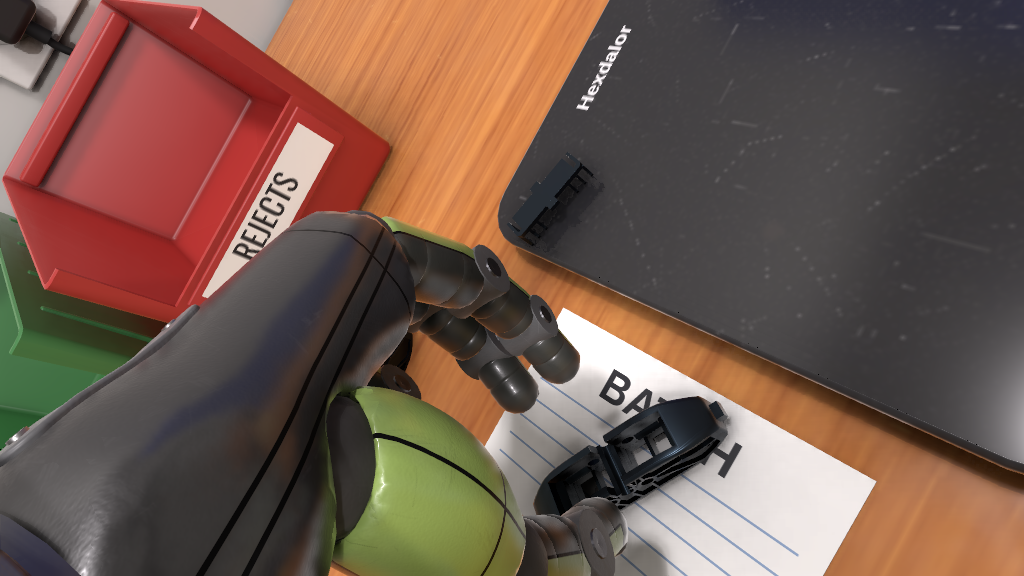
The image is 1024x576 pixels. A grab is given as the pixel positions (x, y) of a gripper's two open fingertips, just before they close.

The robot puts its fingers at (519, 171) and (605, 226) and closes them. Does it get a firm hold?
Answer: Yes

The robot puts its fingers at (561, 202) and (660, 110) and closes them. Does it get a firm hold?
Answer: No

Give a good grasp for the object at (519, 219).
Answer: [[527, 185], [584, 222]]

